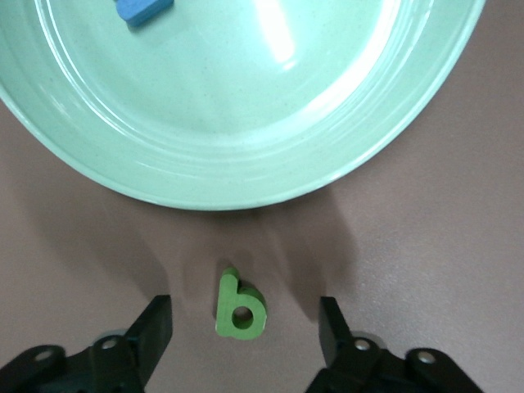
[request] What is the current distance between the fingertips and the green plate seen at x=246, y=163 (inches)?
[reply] 3.3
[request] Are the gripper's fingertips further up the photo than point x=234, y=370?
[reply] yes
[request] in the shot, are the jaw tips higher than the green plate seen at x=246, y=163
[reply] no
